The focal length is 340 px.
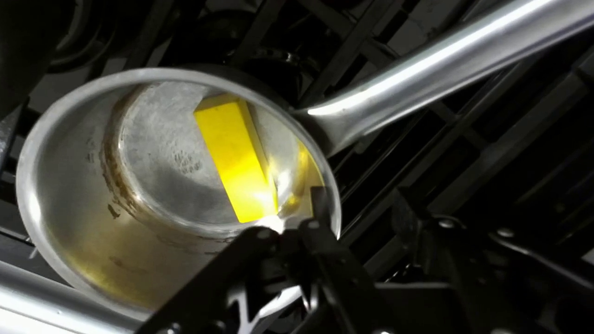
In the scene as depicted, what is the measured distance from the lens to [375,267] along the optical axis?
12.31 inches

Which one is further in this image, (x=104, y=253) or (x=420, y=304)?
(x=104, y=253)

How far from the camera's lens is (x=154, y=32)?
7.87 inches

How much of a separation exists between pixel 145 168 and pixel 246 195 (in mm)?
72

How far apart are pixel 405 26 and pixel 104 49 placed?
0.192m

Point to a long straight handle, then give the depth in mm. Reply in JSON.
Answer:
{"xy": [427, 69], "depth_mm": 136}

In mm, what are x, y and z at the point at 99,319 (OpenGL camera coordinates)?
(-213, -162, -364)

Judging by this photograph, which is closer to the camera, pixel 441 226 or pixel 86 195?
pixel 441 226

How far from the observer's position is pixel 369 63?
220 mm

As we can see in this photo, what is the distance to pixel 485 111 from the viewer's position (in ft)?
0.799

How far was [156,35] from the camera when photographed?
0.201 meters

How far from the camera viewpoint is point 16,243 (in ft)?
0.895

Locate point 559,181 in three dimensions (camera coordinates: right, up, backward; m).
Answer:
(0.211, -0.010, -0.277)

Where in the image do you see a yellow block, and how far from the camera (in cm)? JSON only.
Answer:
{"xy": [236, 160], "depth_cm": 20.7}

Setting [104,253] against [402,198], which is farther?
[104,253]

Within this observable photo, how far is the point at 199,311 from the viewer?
85mm

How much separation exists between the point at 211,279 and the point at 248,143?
0.116m

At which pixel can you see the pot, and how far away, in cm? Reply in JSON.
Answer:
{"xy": [153, 134], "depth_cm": 22.1}

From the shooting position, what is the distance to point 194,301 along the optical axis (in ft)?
0.289
